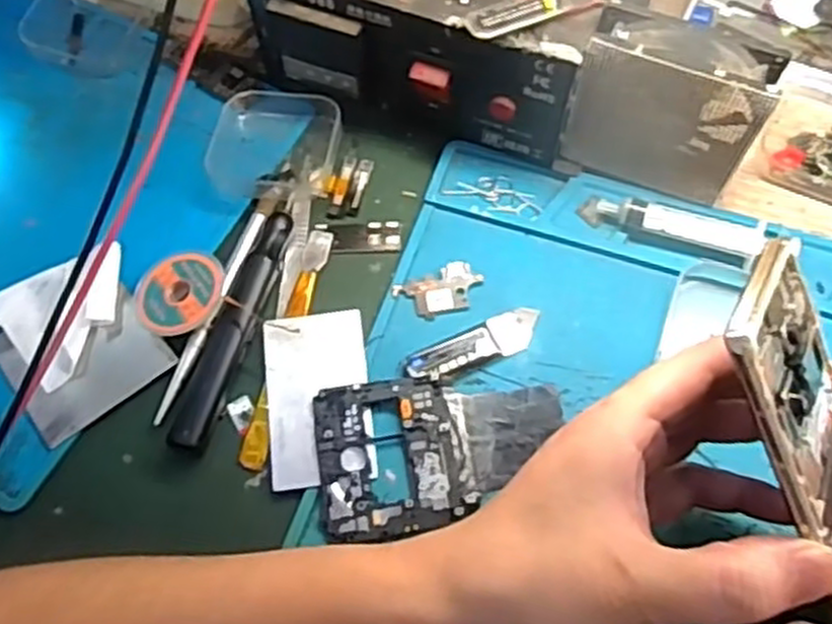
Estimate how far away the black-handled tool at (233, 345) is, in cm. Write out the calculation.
Edges: (284, 212), (178, 451)
Actual span across the view ≈ 12.1 cm
Span in the image = √((284 - 178)² + (451 - 212)²) = 261 px
Focal length ≈ 810 px
Distance = focal length · actual span / span in the image = 810 · 12.1 / 261 = 37.6 cm
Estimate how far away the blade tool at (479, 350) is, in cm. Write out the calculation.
Edges: (403, 372), (538, 321)
Actual span across the view ≈ 6.6 cm
Span in the image = √((538 - 403)² + (372 - 321)²) = 144 px
Distance = focal length · actual span / span in the image = 810 · 6.6 / 144 = 37.1 cm
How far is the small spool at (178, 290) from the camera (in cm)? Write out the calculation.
Edges: (133, 295), (222, 295)
Actual span across the view ≈ 4.2 cm
Span in the image = 222 - 133 = 89 px
Distance = focal length · actual span / span in the image = 810 · 4.2 / 89 = 38.2 cm
